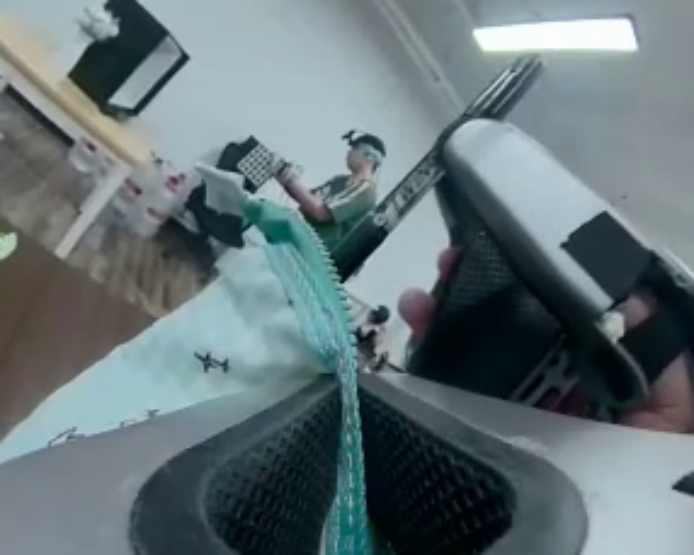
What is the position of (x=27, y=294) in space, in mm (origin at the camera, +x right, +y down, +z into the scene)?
(-467, 47, 447)

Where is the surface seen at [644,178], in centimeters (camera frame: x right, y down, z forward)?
(338.6, -97.1, 339.7)

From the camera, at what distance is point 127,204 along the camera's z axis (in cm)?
256.5

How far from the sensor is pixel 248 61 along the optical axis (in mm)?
2767

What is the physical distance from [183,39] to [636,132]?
14.383ft

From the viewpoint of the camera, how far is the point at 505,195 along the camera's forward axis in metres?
0.113

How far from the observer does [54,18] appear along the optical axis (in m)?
1.957

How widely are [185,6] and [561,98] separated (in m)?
3.858

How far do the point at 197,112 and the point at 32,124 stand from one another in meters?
1.381

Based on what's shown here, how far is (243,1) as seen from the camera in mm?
2486

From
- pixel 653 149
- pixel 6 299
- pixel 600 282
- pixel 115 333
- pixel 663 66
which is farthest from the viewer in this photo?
pixel 653 149

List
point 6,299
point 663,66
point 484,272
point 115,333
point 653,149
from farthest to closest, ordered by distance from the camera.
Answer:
point 653,149 → point 663,66 → point 115,333 → point 6,299 → point 484,272

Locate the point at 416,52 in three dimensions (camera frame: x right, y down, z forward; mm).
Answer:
(674, -2103, 2993)

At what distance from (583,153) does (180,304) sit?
4.591m

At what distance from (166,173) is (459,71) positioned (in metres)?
3.149

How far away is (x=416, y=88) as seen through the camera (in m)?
3.540

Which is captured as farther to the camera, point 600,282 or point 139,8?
point 139,8

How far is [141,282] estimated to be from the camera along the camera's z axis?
86.18 inches

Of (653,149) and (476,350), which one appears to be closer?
(476,350)

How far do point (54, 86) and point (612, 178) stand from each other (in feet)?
17.220

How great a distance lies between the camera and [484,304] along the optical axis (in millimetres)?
141

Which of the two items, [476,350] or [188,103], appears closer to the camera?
[476,350]

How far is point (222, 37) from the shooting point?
101.53 inches
